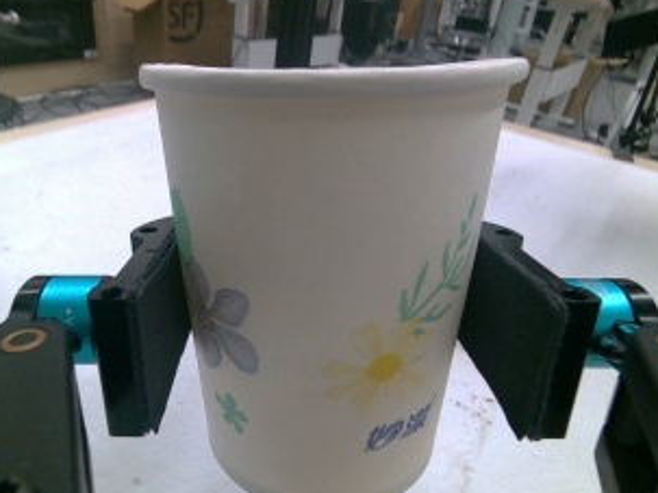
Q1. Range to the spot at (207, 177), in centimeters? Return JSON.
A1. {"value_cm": 7}

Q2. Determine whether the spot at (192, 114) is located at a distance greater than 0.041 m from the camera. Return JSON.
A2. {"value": true}

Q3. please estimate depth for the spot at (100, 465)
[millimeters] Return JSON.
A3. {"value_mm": 143}

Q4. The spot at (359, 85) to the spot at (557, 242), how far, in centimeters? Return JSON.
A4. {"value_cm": 31}

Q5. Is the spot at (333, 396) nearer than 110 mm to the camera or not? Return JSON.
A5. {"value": true}

